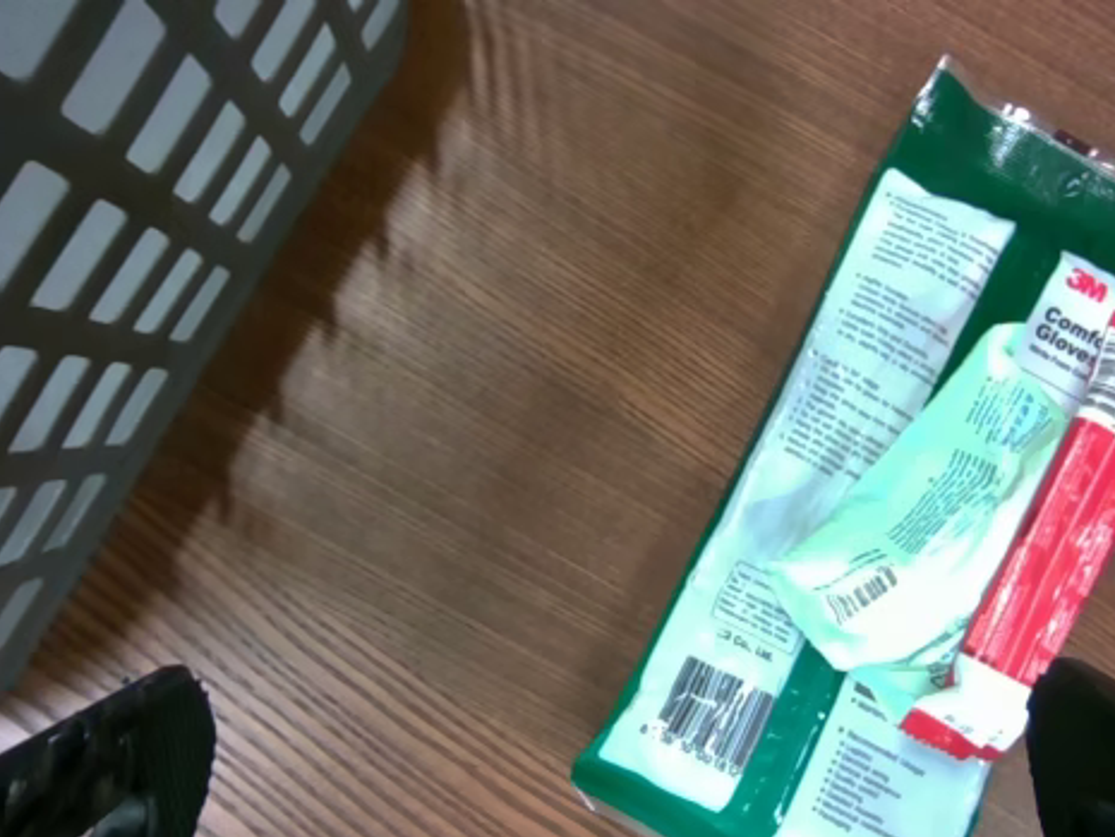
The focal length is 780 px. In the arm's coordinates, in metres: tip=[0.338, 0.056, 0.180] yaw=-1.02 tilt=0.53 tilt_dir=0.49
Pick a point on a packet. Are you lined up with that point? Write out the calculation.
Packet: at (905, 480)
Where the gripper would land: (600, 561)
Gap right in the picture ≈ 0.100 m
Gap up in the picture ≈ 0.030 m
Picture right, in the arm's axes = (cos(yaw), sin(yaw)) = (cos(-1.02), sin(-1.02)) = (0.523, -0.852)
Picture up, in the arm's axes = (-sin(yaw), cos(yaw)) = (0.852, 0.523)
Move = gap right × picture right + gap up × picture up = 0.100 × (0.523, -0.852) + 0.030 × (0.852, 0.523) = (0.078, -0.070) m
Goal = tip + move = (0.338, 0.056) + (0.078, -0.070) = (0.416, -0.014) m
Length of the move = √(0.078² + (-0.070)²) = 0.105 m
Lined up (within 0.02 m)? 0.105 ≥ 0.02, so no
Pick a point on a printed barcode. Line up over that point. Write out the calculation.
Printed barcode: at (708, 701)
Where the gripper would land: (600, 561)
Gap right in the picture ≈ 0.038 m
Gap up in the picture ≈ -0.047 m
Picture right, in the arm's axes = (cos(yaw), sin(yaw)) = (cos(-1.02), sin(-1.02)) = (0.523, -0.852)
Picture up, in the arm's axes = (-sin(yaw), cos(yaw)) = (0.852, 0.523)
Move = gap right × picture right + gap up × picture up = 0.038 × (0.523, -0.852) + (-0.047) × (0.852, 0.523) = (-0.020, -0.057) m
Goal = tip + move = (0.338, 0.056) + (-0.020, -0.057) = (0.318, -0.001) m
Length of the move = √((-0.020)² + (-0.057)²) = 0.060 m
Lined up already (within 0.02 m)? 0.060 ≥ 0.02, so no
